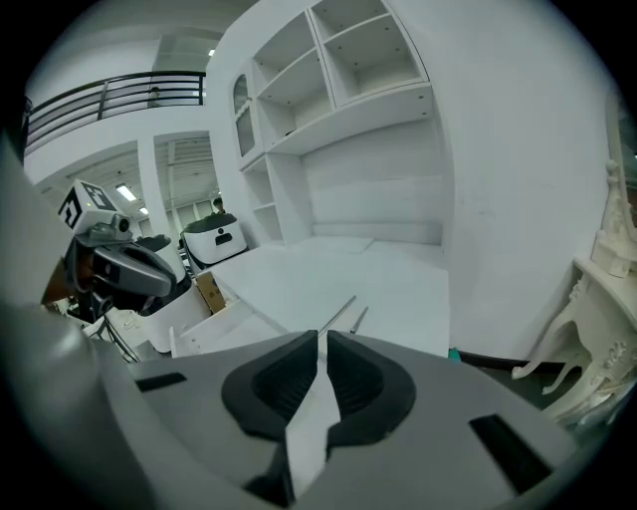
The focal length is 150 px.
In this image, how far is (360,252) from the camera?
585mm

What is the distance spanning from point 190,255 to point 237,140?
1099mm

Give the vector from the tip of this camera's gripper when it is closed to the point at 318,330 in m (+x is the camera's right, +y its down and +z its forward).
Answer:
(0.005, 0.089, 0.164)

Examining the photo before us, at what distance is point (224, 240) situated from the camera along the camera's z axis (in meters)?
1.248

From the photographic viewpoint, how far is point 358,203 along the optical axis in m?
0.702

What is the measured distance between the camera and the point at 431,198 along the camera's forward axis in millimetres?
495

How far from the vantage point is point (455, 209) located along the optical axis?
29.5 centimetres

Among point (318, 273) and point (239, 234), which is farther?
point (239, 234)

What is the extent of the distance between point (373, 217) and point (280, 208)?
466 millimetres

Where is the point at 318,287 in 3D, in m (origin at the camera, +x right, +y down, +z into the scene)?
(-0.003, 0.087, 0.411)

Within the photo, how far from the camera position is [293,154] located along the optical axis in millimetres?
737

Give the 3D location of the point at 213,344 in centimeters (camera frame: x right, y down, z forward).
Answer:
(-35.9, 29.7, 40.0)

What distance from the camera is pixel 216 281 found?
722mm

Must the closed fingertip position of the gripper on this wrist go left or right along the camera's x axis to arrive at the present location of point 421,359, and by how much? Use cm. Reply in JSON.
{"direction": "right", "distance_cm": 5.4}

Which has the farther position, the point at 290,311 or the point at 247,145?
the point at 247,145

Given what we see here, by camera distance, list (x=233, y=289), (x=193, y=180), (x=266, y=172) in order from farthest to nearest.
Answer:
(x=193, y=180)
(x=266, y=172)
(x=233, y=289)

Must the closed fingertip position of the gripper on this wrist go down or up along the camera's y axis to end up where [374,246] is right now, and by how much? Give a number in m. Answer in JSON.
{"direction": "up", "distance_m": 0.094}

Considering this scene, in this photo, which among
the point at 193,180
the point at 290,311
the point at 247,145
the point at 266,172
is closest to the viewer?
the point at 290,311

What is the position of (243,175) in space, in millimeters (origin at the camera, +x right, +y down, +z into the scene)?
(-476, -498, 807)

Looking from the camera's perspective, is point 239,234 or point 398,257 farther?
point 239,234

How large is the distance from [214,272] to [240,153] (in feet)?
2.282

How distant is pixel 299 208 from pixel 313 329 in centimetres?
69.2

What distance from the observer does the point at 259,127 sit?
57.0 cm

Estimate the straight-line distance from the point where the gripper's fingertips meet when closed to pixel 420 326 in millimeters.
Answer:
239

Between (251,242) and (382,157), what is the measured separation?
149.5 cm

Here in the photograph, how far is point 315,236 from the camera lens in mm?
912

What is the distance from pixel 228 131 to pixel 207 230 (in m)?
1.078
